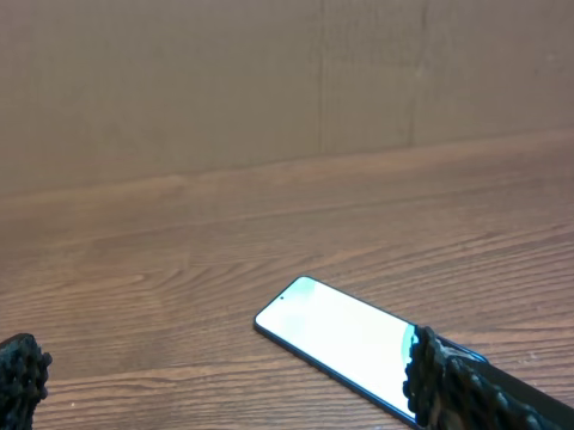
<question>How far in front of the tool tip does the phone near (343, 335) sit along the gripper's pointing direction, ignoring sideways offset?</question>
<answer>About 157 millimeters along the axis.</answer>
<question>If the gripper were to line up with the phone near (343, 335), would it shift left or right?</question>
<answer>right</answer>
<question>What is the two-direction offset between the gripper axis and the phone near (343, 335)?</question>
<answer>Go 88 millimeters right and 141 millimeters down.</answer>
